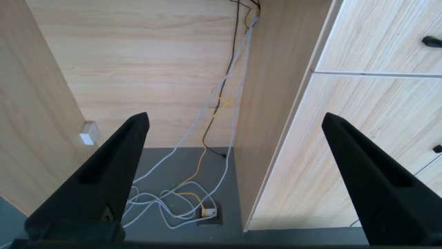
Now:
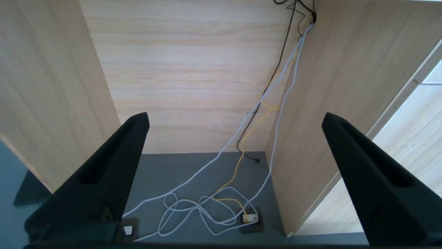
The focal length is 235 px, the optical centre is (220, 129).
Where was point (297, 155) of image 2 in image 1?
[249, 150]
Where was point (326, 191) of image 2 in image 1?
[263, 185]
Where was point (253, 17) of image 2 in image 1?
[200, 10]
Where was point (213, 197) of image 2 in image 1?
[174, 191]
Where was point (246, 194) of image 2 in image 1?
[207, 189]
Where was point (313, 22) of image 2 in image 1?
[258, 15]
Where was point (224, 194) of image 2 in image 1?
[185, 188]
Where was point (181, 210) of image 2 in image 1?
[141, 203]
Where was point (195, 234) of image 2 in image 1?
[152, 227]
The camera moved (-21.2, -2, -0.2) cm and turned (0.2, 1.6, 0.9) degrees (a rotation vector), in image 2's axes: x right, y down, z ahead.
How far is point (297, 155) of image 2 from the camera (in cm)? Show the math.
Match in image 1: (249, 150)
Lens distortion: small
With the camera's turn undone = (249, 150) rotated by (-0.2, -1.6, -0.9) degrees = (243, 150)
Shift in x = 243 − 297 = -54 px
Pixels from centre = 243 − 220 = 23 px
Depth = (focal length × move right − pixels from centre × move ahead) ÷ shift = (235 × (-21.2) − 23 × (-0.2)) ÷ (-54) = (-4982 − (-4.6)) ÷ (-54) = -4977.4 ÷ (-54) = 92.2 cm
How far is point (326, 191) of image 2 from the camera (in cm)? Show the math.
Match in image 1: (263, 185)
Lens distortion: small
With the camera's turn undone = (263, 185) rotated by (-0.2, -1.6, -0.9) degrees = (257, 185)
Shift in x = 257 − 326 = -69 px
Pixels from centre = 257 − 220 = 37 px
Depth = (focal length × move right − pixels from centre × move ahead) ÷ shift = (235 × (-21.2) − 37 × (-0.2)) ÷ (-69) = (-4982 − (-7.4)) ÷ (-69) = -4974.6 ÷ (-69) = 72.1 cm
